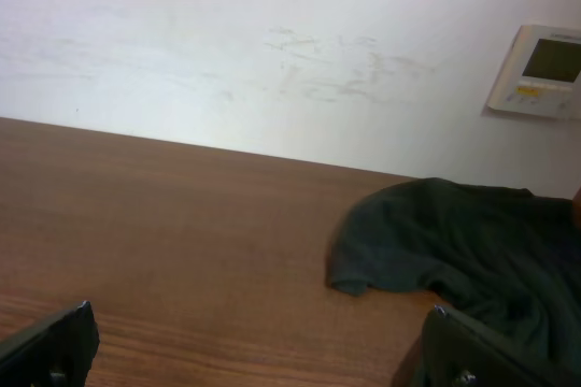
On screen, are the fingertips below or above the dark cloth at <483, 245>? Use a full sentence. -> In the photo, the fingertips are below the dark cloth at <483, 245>.
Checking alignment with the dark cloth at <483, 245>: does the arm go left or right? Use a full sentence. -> To grasp the dark cloth at <483, 245>, the jaws have to slide right.
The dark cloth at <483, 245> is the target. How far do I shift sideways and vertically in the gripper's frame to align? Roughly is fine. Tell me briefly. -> The gripper should go 26cm to the right and 16cm down.
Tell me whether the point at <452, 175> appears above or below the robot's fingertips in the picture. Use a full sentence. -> The point at <452, 175> appears above the robot's fingertips in the picture.
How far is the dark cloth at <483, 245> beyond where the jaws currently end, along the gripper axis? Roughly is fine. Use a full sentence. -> The remaining forward travel before the fingers are even with the dark cloth at <483, 245> is 28cm.
